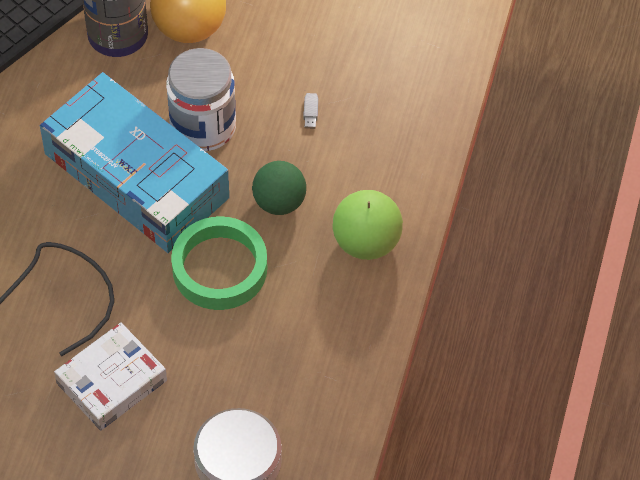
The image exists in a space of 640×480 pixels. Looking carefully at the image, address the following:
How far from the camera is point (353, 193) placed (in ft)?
7.114

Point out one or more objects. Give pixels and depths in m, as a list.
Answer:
- ball (279,187): 2.174 m
- can (237,447): 2.039 m

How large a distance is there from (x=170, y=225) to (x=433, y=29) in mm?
404

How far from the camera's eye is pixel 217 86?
7.158 ft

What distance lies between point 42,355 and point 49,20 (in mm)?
412

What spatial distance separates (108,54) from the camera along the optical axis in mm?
2321

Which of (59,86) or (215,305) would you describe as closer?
(215,305)

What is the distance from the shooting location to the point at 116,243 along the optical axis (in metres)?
2.199

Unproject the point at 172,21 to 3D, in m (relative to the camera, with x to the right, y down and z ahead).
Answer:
(-0.159, -0.236, 2.282)

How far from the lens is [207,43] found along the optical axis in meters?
2.335

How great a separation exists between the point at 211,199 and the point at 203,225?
30 mm

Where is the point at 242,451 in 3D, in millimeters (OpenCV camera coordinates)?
(-75, 204, 2037)

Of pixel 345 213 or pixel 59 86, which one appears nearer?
pixel 345 213

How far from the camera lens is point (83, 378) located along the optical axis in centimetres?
208.6

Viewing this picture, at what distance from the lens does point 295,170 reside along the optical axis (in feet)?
7.180

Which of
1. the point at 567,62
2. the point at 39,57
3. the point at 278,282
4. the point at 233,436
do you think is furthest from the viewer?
the point at 567,62

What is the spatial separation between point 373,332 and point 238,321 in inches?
5.43

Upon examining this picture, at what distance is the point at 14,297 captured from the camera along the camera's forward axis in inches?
85.19
